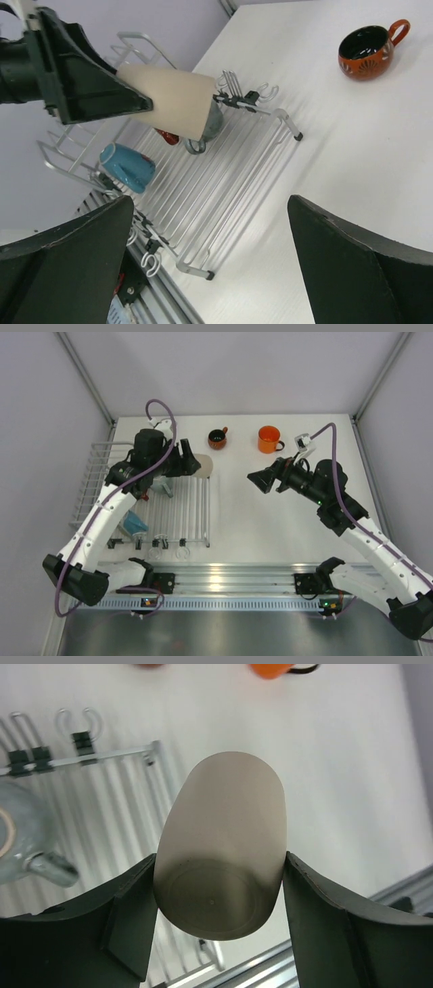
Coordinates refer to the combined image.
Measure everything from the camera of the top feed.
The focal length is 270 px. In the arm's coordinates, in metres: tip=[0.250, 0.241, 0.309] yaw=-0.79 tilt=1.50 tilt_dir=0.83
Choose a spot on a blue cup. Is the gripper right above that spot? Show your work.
Blue cup: pixel (129, 168)
Going straight down, the gripper lands at: (329, 285)
Offset right in the image ≈ -0.326 m
Offset up in the image ≈ 0.243 m
Image right, in the arm's axes = (cos(yaw), sin(yaw)) = (cos(-0.79), sin(-0.79)) = (0.704, -0.710)
Image up, in the arm's axes = (-sin(yaw), cos(yaw)) = (0.710, 0.704)
Move = offset right × image right + offset up × image up = -0.326 × (0.704, -0.710) + 0.243 × (0.710, 0.704) = (-0.057, 0.403) m
Goal = tip + move = (0.250, 0.241) + (-0.057, 0.403) = (0.193, 0.644) m
Distance to move = √((-0.057)² + 0.403²) = 0.407 m
Lined up (within 0.02 m)? 0.407 ≥ 0.02, so no
